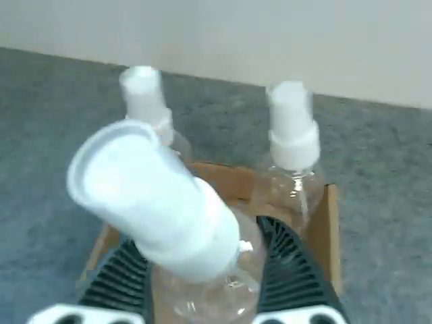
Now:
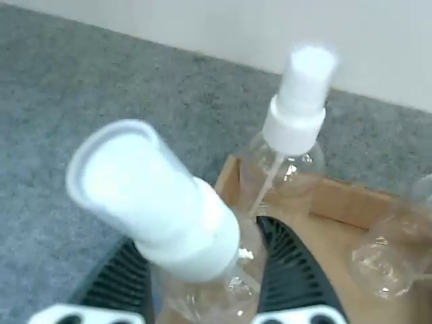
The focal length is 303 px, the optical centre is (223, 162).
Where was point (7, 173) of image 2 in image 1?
out of view
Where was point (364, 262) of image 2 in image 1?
hidden
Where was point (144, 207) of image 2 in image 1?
on the gripper
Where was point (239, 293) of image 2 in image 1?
moved
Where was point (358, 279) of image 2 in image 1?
hidden
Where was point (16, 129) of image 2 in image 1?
out of view
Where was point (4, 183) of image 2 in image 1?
out of view
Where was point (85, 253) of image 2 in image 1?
[17, 263]
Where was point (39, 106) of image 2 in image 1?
out of view
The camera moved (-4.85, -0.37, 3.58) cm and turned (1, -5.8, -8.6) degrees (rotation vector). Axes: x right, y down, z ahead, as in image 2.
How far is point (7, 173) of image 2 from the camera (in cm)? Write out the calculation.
Match in image 1: out of view, so can't triangulate
Estimated depth ≈ 25.0 cm
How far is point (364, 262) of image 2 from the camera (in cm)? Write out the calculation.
Match in image 1: hidden, so can't triangulate
Estimated depth ≈ 20.2 cm
